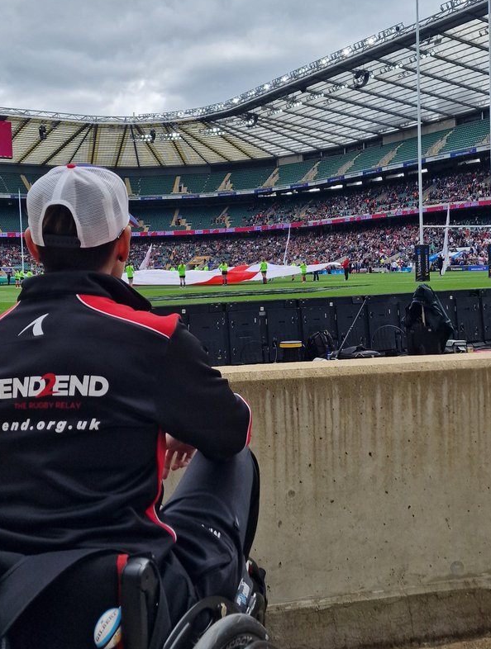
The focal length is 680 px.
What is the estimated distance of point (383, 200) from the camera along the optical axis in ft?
237

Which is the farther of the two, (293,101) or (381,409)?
(293,101)

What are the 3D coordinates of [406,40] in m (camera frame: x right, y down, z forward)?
(10.87, -19.24, 46.07)

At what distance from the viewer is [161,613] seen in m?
1.35

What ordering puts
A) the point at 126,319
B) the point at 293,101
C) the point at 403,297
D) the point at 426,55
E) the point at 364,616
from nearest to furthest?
the point at 126,319 < the point at 364,616 < the point at 403,297 < the point at 426,55 < the point at 293,101

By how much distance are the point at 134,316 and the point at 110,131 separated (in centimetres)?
8057

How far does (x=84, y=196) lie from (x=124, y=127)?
262 feet

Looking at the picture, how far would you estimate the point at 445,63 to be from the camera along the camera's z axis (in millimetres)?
51864

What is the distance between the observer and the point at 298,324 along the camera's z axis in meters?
14.1

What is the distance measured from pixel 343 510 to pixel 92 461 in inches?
71.6

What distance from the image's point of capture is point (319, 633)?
2.92m

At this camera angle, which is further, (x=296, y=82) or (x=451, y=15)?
(x=296, y=82)

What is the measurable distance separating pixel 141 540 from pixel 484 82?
205 ft

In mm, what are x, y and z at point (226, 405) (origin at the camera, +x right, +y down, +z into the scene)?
(-42, 180, 1507)

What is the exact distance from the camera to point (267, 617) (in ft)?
9.32

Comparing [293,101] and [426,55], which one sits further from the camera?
[293,101]

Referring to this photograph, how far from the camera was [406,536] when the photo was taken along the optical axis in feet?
9.91

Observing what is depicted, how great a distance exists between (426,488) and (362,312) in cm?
1166

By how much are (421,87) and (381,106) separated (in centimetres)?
519

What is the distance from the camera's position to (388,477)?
2.99 m

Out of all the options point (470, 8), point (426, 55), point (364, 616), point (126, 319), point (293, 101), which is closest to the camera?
point (126, 319)

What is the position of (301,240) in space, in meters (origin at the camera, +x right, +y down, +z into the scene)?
(6.44, -9.75, 78.90)

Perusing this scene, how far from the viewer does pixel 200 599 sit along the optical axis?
1.51 meters
